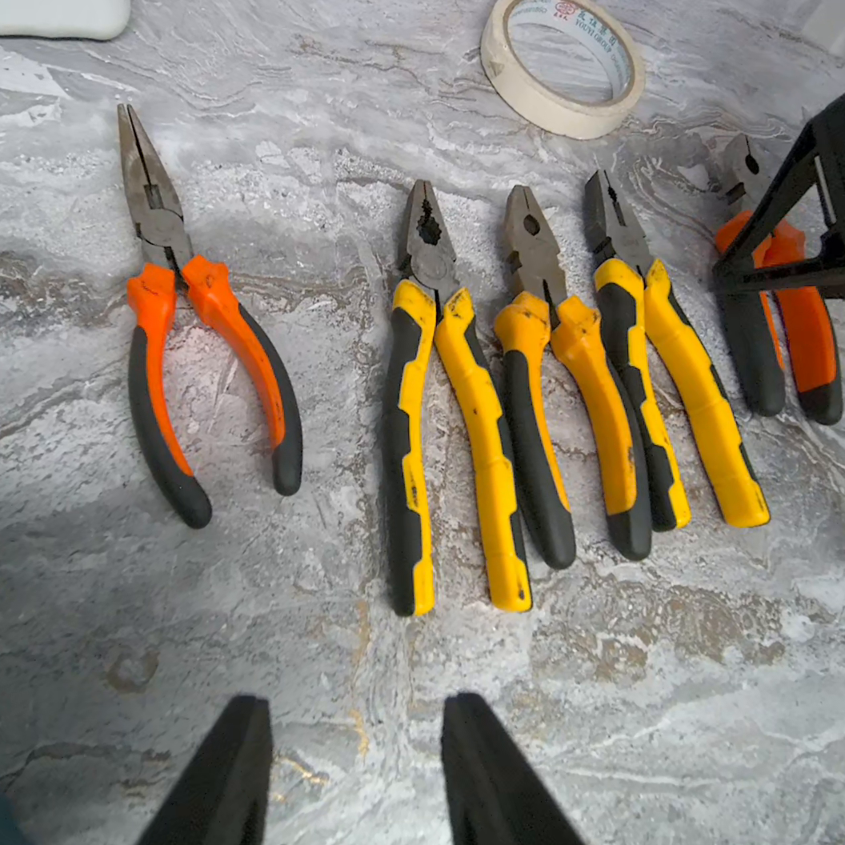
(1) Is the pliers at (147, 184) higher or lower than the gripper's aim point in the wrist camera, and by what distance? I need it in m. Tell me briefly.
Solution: Approximately 0.072 m up.
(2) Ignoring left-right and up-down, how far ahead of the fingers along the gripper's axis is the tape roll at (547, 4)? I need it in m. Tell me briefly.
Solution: Approx. 0.329 m.
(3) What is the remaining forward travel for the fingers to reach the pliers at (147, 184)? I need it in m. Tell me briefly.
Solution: Looks like 0.164 m.
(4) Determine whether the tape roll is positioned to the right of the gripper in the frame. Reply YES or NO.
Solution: YES
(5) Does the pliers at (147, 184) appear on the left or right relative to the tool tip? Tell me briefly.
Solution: Confirmed: left.
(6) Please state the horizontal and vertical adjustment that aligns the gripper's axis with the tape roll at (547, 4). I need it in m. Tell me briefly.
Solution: It's 0.114 m right and 0.153 m up.
